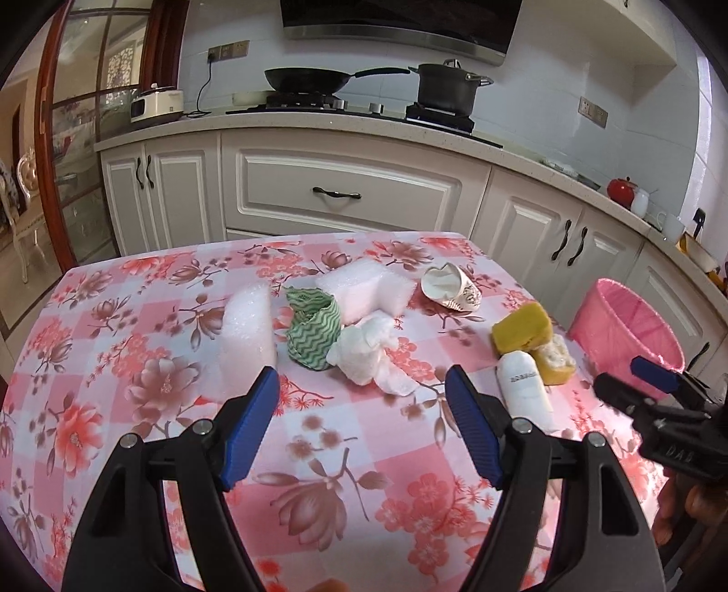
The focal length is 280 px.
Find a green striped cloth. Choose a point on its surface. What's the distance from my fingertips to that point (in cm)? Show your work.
Where the fingertips would meet: at (361, 372), depth: about 13.1 cm
Green striped cloth: at (314, 329), depth: about 22.1 cm
Forward = object depth - fingertip depth = 22.1 - 13.1 = 9.0 cm
Right of the fingertips: about -3.8 cm
Down from the fingertips: about -1.0 cm
Distance = sqrt(forward^2 + right^2 + down^2) = sqrt(9.0^2 + (-3.8)^2 + (-1.0)^2) = 9.8 cm
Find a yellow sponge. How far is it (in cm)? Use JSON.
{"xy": [527, 327], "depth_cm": 26.6}
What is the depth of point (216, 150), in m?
0.659
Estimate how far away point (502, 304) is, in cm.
37.4
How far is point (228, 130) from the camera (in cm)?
61.5
